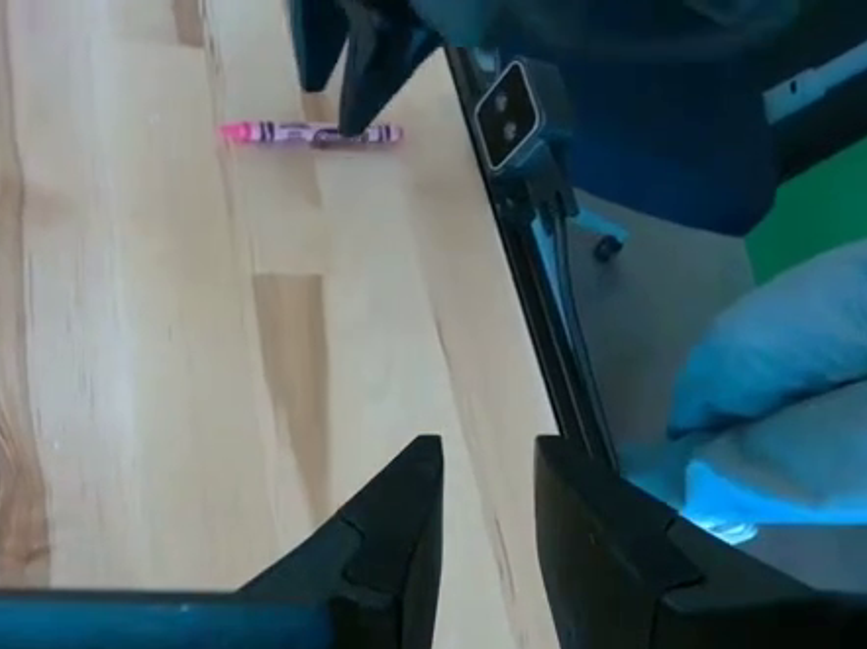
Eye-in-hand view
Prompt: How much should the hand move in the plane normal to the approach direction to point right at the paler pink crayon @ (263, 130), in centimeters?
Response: left 9.3 / up 5.5

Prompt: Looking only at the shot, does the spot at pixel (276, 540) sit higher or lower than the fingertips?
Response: lower

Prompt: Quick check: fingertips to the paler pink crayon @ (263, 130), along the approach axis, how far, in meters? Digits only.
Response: 0.223

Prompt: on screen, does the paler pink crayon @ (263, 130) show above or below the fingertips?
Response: above

